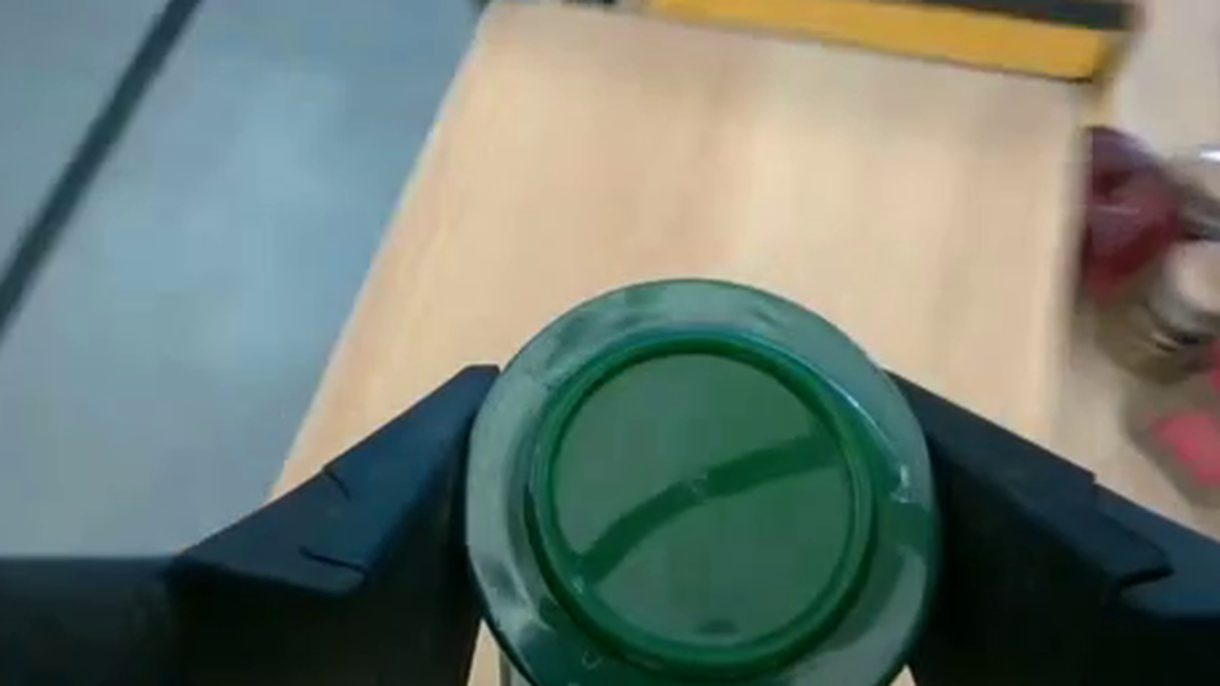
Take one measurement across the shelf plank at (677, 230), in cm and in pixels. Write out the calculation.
True size ≈ 20.8 cm
Edge pixels: (379, 250), (1074, 205)
Size in the image = √((1074 − 379)² + (250 − 205)²) = 696 px
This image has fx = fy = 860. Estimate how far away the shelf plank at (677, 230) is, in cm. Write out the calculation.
Depth = focal length × true size ÷ size in the image = 860 × 20.8 ÷ 696 = 25.7 cm
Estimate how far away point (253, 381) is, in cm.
128.1
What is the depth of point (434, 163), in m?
0.28
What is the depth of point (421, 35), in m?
1.54
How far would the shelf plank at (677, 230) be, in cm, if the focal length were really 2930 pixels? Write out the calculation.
Depth = focal length × true size ÷ size in the image = 2930 × 20.8 ÷ 696 = 87.6 cm
